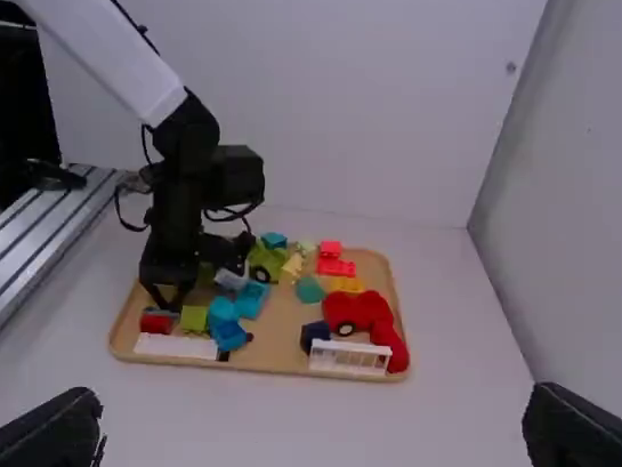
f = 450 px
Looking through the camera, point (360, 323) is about 59.5 cm away.
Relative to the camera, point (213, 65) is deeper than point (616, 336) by 25.9 cm.
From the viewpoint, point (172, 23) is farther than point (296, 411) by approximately 20.2 cm.
